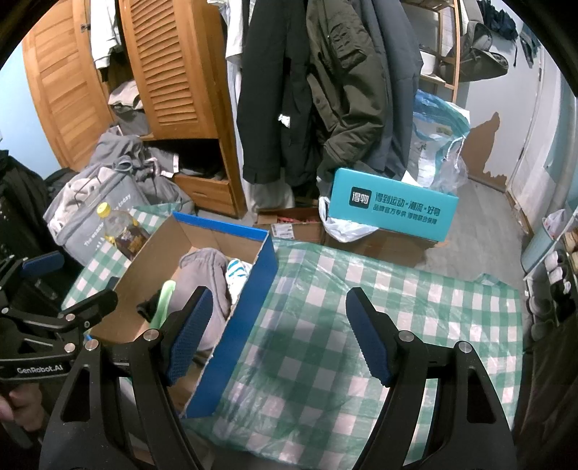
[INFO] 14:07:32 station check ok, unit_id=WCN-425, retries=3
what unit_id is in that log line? WCN-425
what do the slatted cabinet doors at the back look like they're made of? They look like they're made of wood.
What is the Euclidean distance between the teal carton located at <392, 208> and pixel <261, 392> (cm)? 49.5
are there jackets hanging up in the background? Yes, several are hanging.
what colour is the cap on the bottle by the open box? Yellow
